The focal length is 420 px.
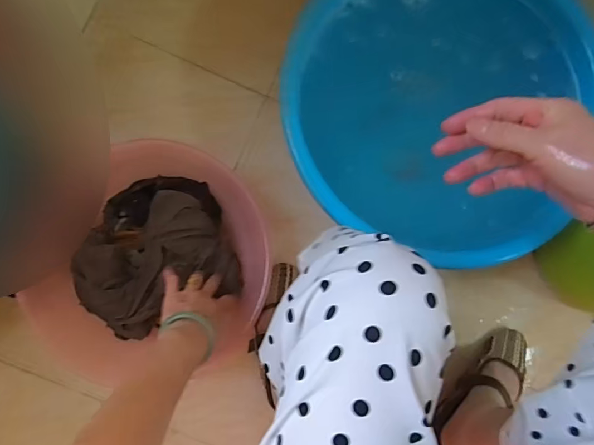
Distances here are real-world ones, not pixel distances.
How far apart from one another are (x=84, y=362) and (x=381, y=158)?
58.3 cm

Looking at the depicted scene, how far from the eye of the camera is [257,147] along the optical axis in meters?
0.746

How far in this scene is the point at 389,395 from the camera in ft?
0.963

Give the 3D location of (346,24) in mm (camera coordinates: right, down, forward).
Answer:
(73, -298, 643)

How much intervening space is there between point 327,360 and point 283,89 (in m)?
0.426

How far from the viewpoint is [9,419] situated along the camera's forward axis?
66.1 cm

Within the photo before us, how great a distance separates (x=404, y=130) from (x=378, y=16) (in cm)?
17.9

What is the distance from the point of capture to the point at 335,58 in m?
0.636

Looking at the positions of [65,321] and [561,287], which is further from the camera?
[561,287]

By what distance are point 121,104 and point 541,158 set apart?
672mm

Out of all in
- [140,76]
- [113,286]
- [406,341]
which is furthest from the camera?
[140,76]

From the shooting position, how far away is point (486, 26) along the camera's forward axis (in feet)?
2.198

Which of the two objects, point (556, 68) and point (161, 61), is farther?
point (161, 61)

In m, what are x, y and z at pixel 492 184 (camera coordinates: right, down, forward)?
(0.167, -0.033, 0.376)

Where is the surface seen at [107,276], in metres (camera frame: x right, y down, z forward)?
(-0.286, 0.081, 0.616)

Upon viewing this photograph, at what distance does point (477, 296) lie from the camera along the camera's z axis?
2.592 ft

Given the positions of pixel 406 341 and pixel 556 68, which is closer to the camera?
pixel 406 341

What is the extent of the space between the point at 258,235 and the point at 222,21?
1.603ft

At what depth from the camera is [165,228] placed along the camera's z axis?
1.995 ft

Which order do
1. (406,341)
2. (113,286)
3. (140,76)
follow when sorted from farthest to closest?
(140,76), (113,286), (406,341)

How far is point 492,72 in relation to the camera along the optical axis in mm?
669

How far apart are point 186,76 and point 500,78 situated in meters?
0.526

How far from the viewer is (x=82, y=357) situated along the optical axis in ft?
2.202
